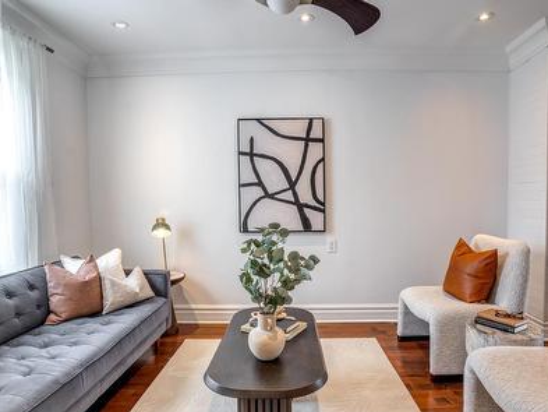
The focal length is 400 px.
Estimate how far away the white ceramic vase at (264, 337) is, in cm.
181.2
